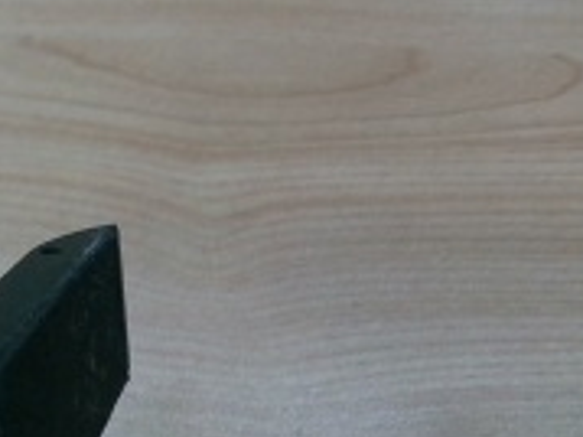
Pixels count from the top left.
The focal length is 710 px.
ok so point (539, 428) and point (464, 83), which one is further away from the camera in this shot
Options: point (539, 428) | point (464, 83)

point (464, 83)

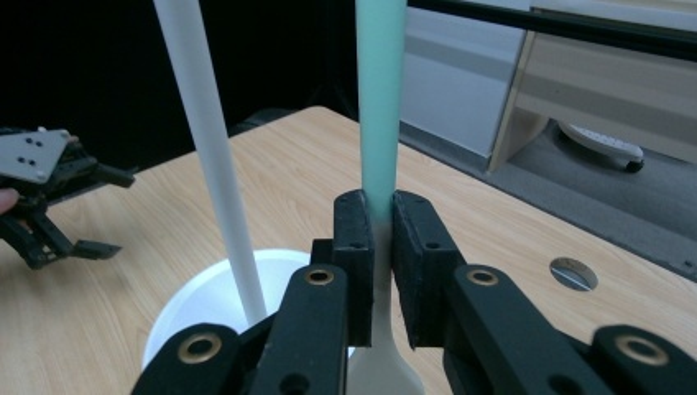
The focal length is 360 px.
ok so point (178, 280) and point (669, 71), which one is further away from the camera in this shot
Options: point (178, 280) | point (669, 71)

point (669, 71)

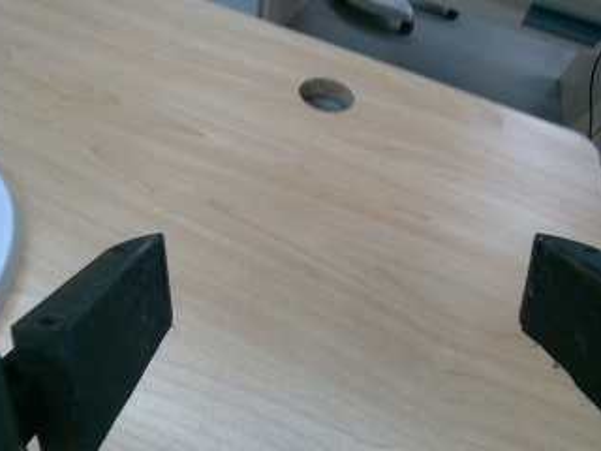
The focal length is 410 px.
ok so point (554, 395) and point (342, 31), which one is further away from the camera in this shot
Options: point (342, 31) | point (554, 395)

point (342, 31)

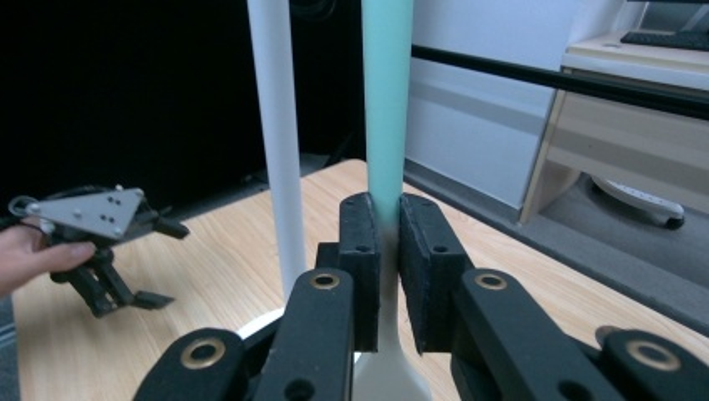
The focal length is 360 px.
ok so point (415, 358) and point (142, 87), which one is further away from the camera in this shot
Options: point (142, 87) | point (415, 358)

point (142, 87)

